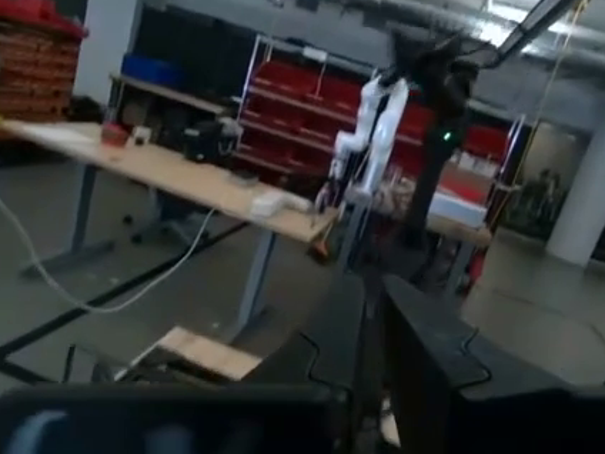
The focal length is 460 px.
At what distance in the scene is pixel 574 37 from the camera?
4586 millimetres

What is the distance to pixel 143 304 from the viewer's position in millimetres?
2784

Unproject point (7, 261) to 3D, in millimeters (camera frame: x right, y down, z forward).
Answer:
(-1730, 206, 2837)

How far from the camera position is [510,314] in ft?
13.270

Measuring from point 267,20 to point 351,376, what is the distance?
17.980 ft

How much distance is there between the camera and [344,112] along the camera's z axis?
16.114ft

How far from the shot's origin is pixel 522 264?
17.087 ft

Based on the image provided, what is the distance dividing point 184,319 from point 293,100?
9.549 ft

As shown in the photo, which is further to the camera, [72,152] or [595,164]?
[595,164]

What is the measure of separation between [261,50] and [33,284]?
10.685ft

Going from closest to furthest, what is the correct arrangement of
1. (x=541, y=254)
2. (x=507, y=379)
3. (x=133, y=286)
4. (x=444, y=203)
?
(x=507, y=379) → (x=444, y=203) → (x=133, y=286) → (x=541, y=254)

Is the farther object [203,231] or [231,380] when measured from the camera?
[203,231]

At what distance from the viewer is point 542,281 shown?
4.922m

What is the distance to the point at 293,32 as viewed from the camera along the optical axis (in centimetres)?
502.1

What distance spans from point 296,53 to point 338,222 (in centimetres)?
264.1

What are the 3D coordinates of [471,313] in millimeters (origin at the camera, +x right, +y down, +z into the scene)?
(1452, 741, 3874)

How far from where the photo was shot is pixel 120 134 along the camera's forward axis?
9.852ft

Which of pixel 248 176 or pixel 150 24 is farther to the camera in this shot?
pixel 150 24

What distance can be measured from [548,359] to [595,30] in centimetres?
325.8

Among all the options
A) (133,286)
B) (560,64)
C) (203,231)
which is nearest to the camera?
(133,286)

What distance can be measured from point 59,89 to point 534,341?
5.097 m

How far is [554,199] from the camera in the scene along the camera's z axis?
5115mm

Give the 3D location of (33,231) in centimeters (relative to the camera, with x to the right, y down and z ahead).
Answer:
(-183.5, 3.4, 328.5)
